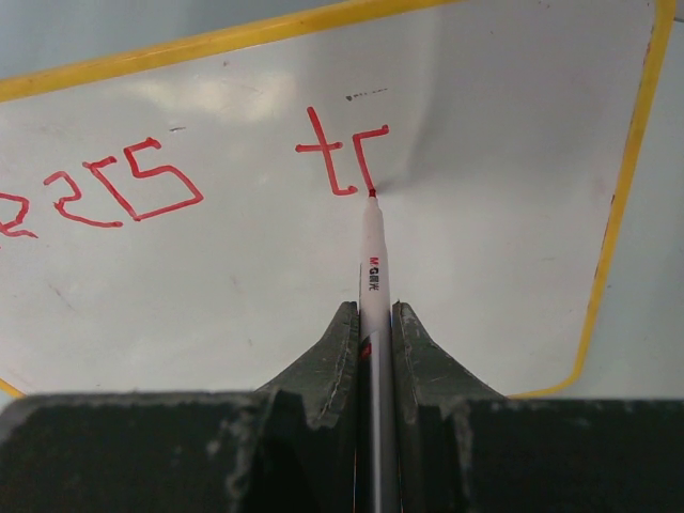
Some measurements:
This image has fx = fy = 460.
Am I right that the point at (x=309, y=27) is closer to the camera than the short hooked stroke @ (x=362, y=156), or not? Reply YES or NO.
YES
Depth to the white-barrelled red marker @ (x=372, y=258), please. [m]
About 0.153 meters.
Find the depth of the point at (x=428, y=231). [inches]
I'd estimate 8.1 inches.
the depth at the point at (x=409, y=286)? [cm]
It's roughly 23.0 centimeters from the lens.
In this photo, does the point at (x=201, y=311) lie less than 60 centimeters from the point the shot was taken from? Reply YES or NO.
YES
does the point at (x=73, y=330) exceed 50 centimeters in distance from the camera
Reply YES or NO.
NO
